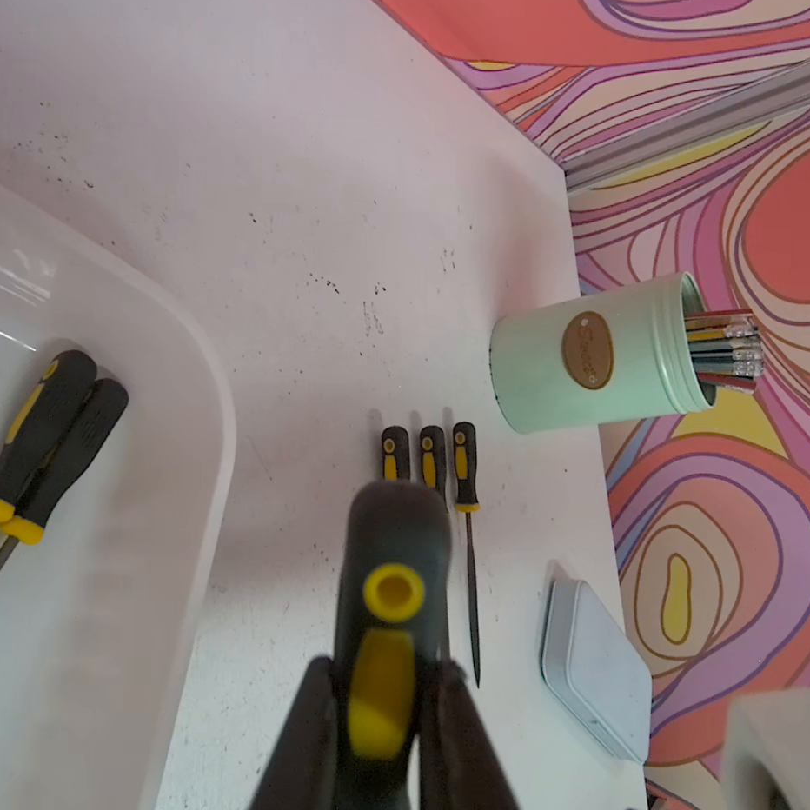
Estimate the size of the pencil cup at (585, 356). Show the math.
Physical size ≈ 15.3 cm
Opposite edges: (490, 370), (685, 343)
Size in the image = √((685 − 490)² + (370 − 343)²) = 197 px
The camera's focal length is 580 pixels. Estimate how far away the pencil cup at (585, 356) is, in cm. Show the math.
Depth = focal length × physical size / size in the image = 580 × 15.3 / 197 = 45.0 cm
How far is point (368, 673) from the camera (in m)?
0.086
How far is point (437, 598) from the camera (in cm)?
9.1
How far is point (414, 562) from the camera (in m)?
0.092
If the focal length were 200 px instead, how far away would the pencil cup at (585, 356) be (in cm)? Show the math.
Depth = focal length × physical size / size in the image = 200 × 15.3 / 197 = 15.5 cm
